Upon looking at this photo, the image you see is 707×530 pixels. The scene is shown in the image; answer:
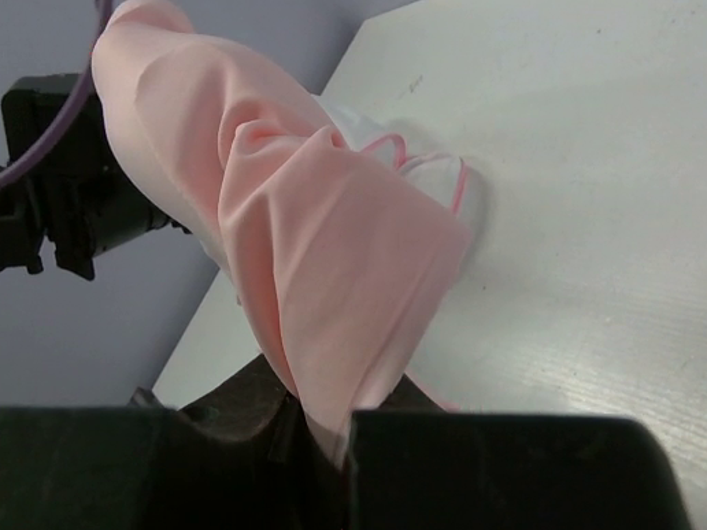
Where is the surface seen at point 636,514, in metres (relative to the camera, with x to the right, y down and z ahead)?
(0.016, 0.014, 0.030)

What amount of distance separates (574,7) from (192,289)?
2.157 feet

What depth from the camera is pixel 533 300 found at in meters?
0.401

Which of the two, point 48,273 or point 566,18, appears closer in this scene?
point 566,18

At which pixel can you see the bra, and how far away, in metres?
(432,175), 0.562 metres

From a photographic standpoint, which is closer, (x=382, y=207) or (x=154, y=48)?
(x=382, y=207)

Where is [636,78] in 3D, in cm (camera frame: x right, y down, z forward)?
(23.0, -15.2, 43.0)

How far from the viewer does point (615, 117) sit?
0.427m

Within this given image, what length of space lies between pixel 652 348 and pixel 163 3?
318 mm

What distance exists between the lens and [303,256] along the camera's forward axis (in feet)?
0.311

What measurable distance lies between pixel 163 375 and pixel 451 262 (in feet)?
2.541

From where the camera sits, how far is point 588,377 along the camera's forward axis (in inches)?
13.57

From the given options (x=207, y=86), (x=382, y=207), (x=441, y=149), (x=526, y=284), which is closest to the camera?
(x=382, y=207)

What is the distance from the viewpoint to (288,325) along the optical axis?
0.094 metres

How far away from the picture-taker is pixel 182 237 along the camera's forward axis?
2.766 ft

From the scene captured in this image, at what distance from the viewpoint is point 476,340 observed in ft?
1.386

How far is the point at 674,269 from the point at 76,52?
0.759 m

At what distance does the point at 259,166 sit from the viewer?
10.4cm
